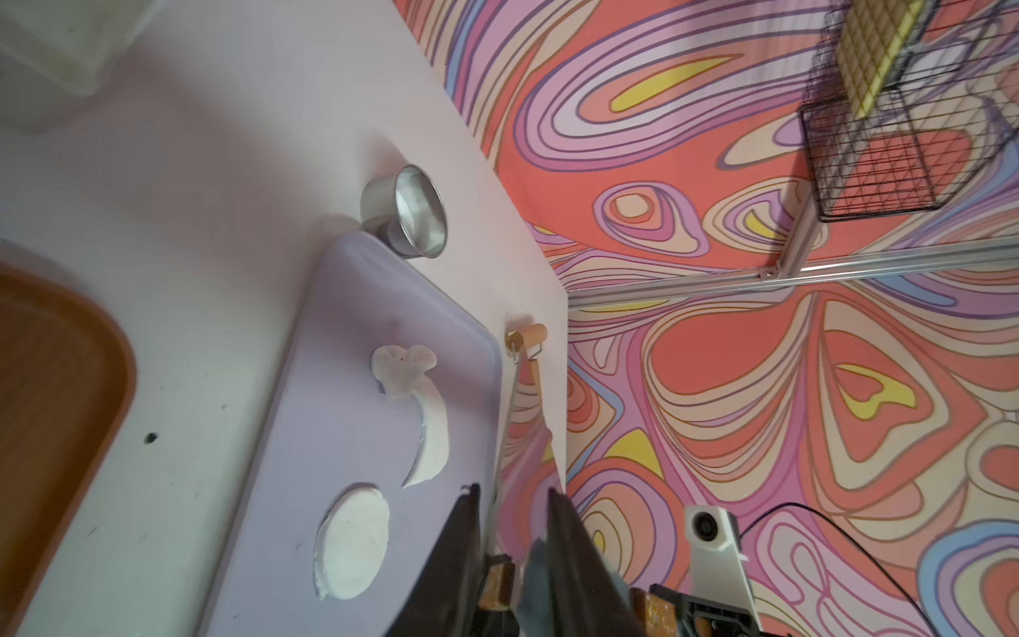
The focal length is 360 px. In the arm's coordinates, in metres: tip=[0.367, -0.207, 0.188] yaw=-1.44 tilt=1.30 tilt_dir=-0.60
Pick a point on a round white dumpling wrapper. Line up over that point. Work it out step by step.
Round white dumpling wrapper: at (352, 542)
Going straight down, the gripper lands at: (158, 487)
Error right in the picture ≈ 0.114 m
Error up in the picture ≈ -0.043 m
Picture right, in the arm's axes = (cos(yaw), sin(yaw)) = (cos(-1.44), sin(-1.44)) = (0.130, -0.991)
Picture up, in the arm's axes = (-sin(yaw), cos(yaw)) = (0.991, 0.130)
Move = error right × picture right + error up × picture up = 0.114 × (0.130, -0.991) + (-0.043) × (0.991, 0.130) = (-0.028, -0.119) m
Target = tip + move = (0.367, -0.207) + (-0.028, -0.119) = (0.339, -0.326) m
Length of the move = √((-0.028)² + (-0.119)²) = 0.122 m
Lined up before moving (within 0.02 m)? 0.122 ≥ 0.02, so no
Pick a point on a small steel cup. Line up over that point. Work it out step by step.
Small steel cup: at (401, 197)
Going straight down, the gripper lands at: (158, 487)
Error right in the picture ≈ 0.097 m
Error up in the picture ≈ 0.197 m
Picture right, in the arm's axes = (cos(yaw), sin(yaw)) = (cos(-1.44), sin(-1.44)) = (0.130, -0.991)
Picture up, in the arm's axes = (-sin(yaw), cos(yaw)) = (0.991, 0.130)
Move = error right × picture right + error up × picture up = 0.097 × (0.130, -0.991) + 0.197 × (0.991, 0.130) = (0.208, -0.071) m
Target = tip + move = (0.367, -0.207) + (0.208, -0.071) = (0.575, -0.278) m
Length of the move = √(0.208² + (-0.071)²) = 0.220 m
Lined up before moving (within 0.02 m)? 0.220 ≥ 0.02, so no
